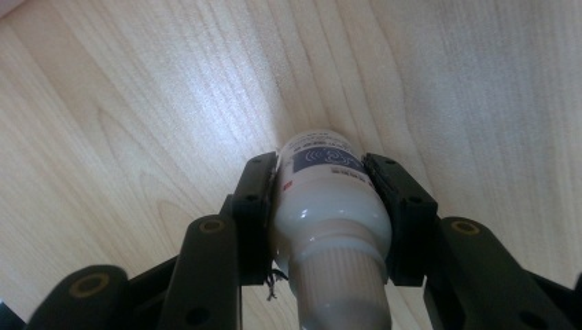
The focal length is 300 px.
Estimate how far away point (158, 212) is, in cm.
13.9
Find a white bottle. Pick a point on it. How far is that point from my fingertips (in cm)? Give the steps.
Where the fingertips would meet: pixel (313, 187), depth ≈ 11.2 cm
White bottle: pixel (330, 231), depth ≈ 6.8 cm
Forward = object depth − fingertip depth = 6.8 − 11.2 = -4.4 cm
Right of the fingertips ≈ 0.0 cm
Down from the fingertips ≈ 0.7 cm
Total distance = √(forward² + right² + down²) = √((-4.4)² + 0.0² + 0.7²) = 4.5 cm
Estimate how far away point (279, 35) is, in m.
0.10
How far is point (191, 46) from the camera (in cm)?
10.9
